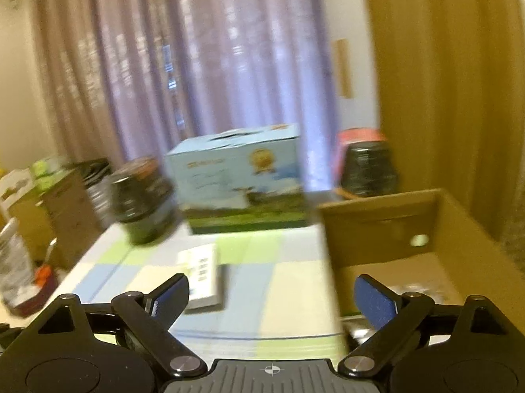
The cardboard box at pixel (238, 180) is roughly 26.3 centimetres across.
